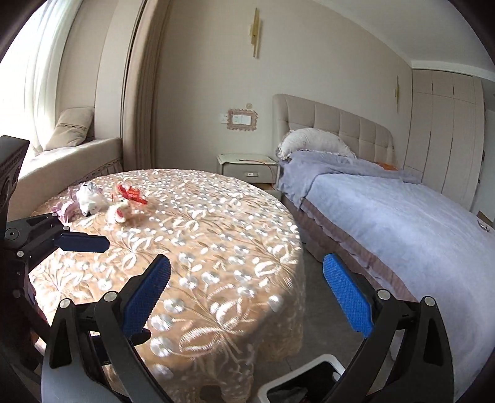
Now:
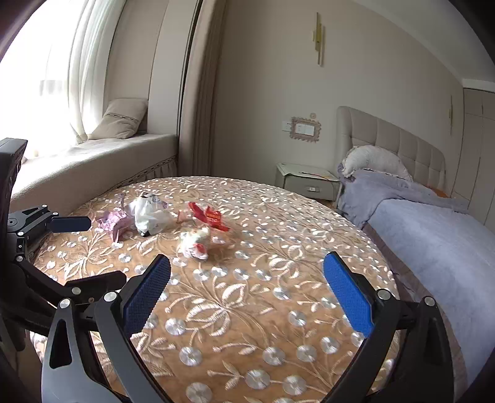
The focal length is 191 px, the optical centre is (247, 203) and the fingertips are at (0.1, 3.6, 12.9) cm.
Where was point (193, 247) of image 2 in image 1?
[115, 213]
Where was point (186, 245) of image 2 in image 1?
[111, 214]
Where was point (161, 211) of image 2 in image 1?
[98, 195]
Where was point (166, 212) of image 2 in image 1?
[102, 195]
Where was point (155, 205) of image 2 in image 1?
[93, 191]
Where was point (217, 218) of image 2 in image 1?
[136, 194]
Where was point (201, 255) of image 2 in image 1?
[120, 219]
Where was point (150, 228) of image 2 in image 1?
[90, 209]
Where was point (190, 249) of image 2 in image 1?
[113, 215]
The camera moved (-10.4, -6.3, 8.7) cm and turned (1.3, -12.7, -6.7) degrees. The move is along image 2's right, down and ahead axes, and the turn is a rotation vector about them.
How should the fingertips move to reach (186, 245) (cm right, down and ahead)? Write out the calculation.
Match in image 1: (111, 214)
Lens distortion: too large to triangulate
Estimated depth ≈ 26.9 cm
Right of the camera ≈ -9.0 cm
Down from the camera ≈ 6.2 cm
Offset = (right, down, depth) - fingertips = (-9.0, 6.2, 26.9) - (0.1, 3.6, 12.9) = (-9.1, 2.6, 14.0) cm
Between the fingers? no
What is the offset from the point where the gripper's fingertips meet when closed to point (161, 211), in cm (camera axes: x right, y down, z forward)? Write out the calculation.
Match in image 1: (98, 195)
Lens distortion: too large to triangulate
Estimated depth ≈ 33.4 cm
Right of the camera ≈ -16.1 cm
Down from the camera ≈ 1.4 cm
Offset = (right, down, depth) - fingertips = (-16.1, 1.4, 33.4) - (0.1, 3.6, 12.9) = (-16.2, -2.2, 20.5) cm
Between the fingers? no
